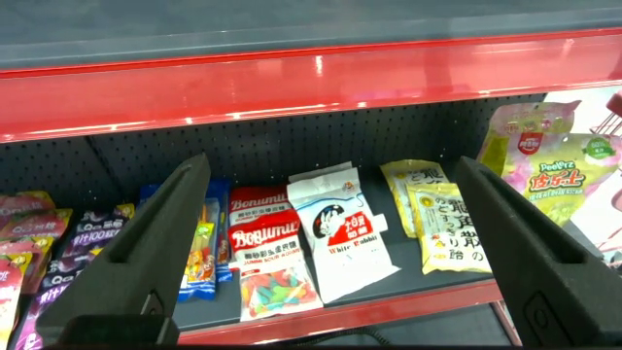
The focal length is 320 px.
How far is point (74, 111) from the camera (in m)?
0.184
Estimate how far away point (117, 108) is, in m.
0.187
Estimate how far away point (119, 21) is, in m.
0.226
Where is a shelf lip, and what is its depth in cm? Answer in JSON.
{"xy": [111, 97], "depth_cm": 18.4}
